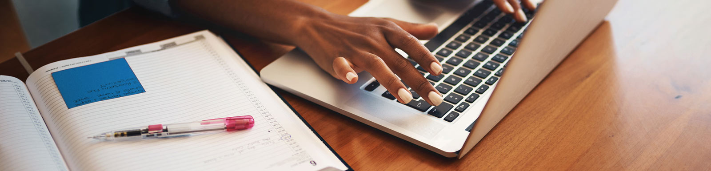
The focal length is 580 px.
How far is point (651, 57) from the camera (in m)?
0.638
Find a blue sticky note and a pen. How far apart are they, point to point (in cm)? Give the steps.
Blue sticky note: at (97, 82), depth ≈ 54.2 cm
Pen: at (180, 129), depth ≈ 48.5 cm
Offset in the image plane ≈ 10.2 cm
Depth offset = 54.2 − 48.5 = 5.7 cm
Total distance = √(offset in the image plane² + depth offset²) = √(10.2² + 5.7²) = 11.7 cm
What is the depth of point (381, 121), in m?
0.517
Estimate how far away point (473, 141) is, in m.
0.485
